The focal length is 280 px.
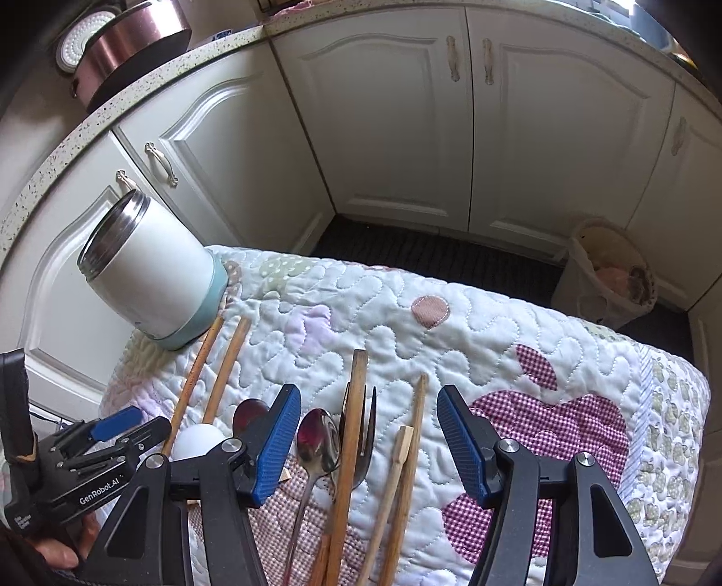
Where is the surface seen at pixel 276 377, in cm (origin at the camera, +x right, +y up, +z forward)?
(-5.9, -4.0, 18.3)

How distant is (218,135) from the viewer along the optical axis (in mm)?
423

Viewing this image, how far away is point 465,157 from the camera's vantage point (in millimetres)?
562

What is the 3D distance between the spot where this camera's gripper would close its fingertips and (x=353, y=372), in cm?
2.6

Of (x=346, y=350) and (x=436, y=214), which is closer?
(x=346, y=350)

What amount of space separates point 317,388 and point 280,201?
0.649 metres

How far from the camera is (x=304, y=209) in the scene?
781 millimetres

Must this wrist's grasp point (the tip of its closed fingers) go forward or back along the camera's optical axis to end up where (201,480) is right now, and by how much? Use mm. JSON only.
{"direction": "back", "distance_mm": 72}

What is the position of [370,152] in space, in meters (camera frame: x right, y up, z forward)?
(0.020, 0.458, 0.665)

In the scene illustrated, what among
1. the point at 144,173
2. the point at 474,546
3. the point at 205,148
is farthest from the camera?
the point at 205,148

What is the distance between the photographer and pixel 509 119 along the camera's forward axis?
0.417 meters

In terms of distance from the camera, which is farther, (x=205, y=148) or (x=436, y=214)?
(x=436, y=214)

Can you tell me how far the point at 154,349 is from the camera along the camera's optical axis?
229 millimetres

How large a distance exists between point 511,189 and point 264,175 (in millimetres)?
621

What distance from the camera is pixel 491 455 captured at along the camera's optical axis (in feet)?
0.228

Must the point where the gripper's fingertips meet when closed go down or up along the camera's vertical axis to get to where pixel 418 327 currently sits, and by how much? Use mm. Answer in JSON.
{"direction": "up", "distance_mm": 32}

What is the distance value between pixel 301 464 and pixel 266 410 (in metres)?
0.041

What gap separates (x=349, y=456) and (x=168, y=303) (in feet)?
0.586

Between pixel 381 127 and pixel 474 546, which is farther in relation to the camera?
pixel 381 127

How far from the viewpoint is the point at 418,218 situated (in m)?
0.823

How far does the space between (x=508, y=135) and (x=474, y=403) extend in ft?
1.983

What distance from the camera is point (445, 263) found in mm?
811

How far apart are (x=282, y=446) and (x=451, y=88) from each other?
0.658 metres

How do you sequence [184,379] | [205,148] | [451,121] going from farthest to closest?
[451,121]
[205,148]
[184,379]

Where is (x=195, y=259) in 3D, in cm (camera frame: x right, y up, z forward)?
(-14.2, 5.1, 20.2)

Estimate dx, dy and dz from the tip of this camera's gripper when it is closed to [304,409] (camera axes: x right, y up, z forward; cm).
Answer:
(-3.9, -2.1, 4.0)

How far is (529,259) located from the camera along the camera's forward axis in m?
0.749
